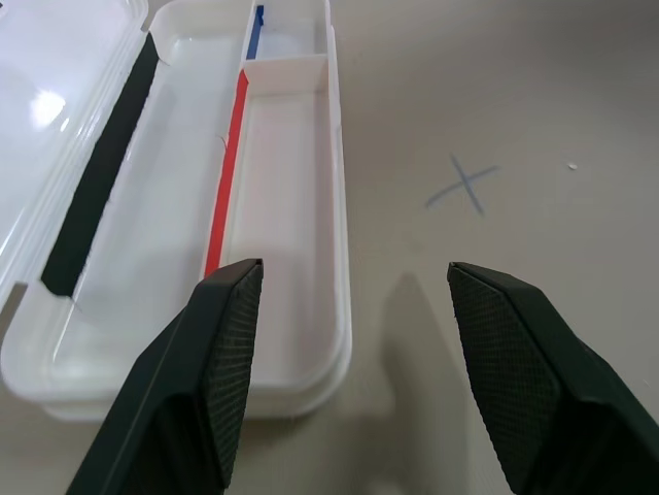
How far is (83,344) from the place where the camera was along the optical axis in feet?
0.390

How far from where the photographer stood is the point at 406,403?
0.102 metres

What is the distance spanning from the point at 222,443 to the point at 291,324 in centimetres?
5.2

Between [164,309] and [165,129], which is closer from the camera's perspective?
[164,309]

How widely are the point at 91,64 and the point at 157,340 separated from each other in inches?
5.55

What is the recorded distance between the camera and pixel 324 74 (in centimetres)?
17.1

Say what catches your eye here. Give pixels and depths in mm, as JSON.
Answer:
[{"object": "faint blue cross", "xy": [465, 180], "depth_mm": 143}, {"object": "tray", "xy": [284, 197], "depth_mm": 146}]

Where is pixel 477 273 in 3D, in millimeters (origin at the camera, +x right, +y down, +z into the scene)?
(32, 5, 88)

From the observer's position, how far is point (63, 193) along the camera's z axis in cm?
13.0

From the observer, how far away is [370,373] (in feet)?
0.351

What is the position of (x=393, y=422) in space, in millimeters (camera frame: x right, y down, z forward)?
(16, 43, 100)

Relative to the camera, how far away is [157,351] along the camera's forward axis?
0.065m

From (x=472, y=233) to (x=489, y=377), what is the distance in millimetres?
62

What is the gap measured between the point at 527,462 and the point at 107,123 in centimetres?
16.7

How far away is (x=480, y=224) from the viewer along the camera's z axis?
0.133m

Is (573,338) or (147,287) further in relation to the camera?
(147,287)

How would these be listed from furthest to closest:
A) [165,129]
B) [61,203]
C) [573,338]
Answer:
[165,129] > [61,203] > [573,338]

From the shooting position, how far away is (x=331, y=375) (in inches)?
3.84
